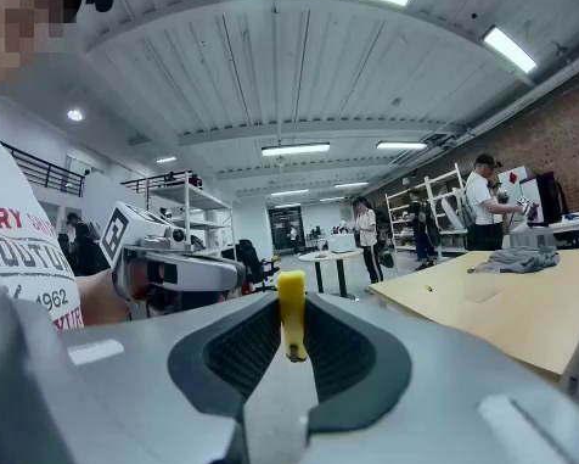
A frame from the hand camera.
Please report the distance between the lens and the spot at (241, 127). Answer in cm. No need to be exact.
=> about 267 cm
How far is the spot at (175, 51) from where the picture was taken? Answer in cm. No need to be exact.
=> about 112 cm
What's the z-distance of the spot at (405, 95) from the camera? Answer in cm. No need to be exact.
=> about 207 cm
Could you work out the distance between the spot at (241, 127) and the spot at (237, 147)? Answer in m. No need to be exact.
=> about 0.83 m
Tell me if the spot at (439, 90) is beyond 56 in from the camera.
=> yes
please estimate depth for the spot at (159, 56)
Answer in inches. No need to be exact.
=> about 44 in
